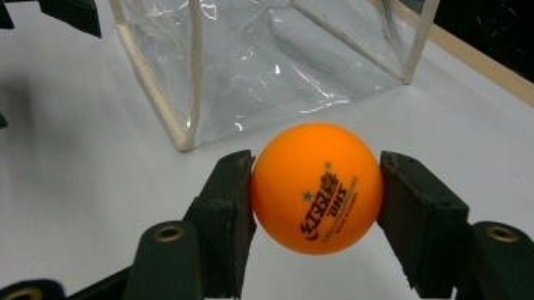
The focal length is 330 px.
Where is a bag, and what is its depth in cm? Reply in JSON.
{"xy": [256, 49], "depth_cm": 34.9}
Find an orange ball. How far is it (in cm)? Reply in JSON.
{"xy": [317, 181], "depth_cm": 7.3}
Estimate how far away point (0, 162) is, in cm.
22.0
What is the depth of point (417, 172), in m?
0.08
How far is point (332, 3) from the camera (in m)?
0.46
